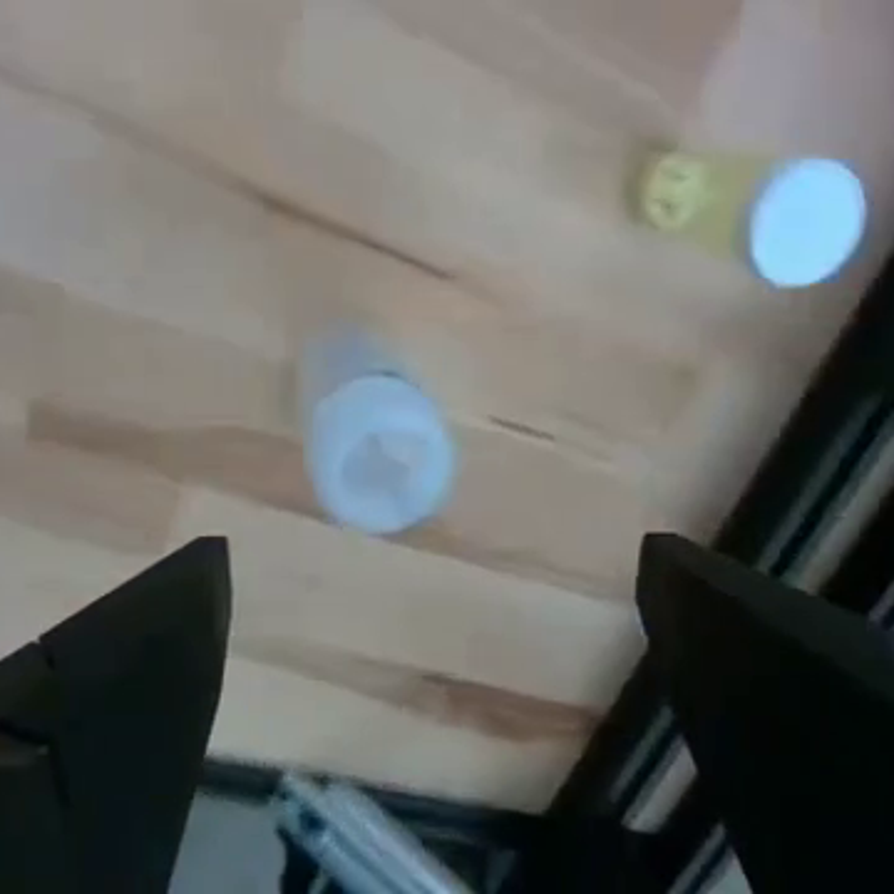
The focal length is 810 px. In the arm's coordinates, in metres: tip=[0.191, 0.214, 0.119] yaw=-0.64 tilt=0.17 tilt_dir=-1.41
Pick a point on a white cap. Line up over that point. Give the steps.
White cap: at (810, 207)
Going straight down, the gripper lands at: (357, 291)
Gap right in the picture ≈ 0.091 m
Gap up in the picture ≈ 0.032 m
Picture right, in the arm's axes = (cos(yaw), sin(yaw)) = (cos(-0.64), sin(-0.64)) = (0.802, -0.597)
Picture up, in the arm's axes = (-sin(yaw), cos(yaw)) = (0.597, 0.802)
Move = gap right × picture right + gap up × picture up = 0.091 × (0.802, -0.597) + 0.032 × (0.597, 0.802) = (0.092, -0.029) m
Target = tip + move = (0.191, 0.214) + (0.092, -0.029) = (0.283, 0.185) m
Distance to move = √(0.092² + (-0.029)²) = 0.096 m
Lined up before the move (within 0.02 m)? 0.096 ≥ 0.02, so no
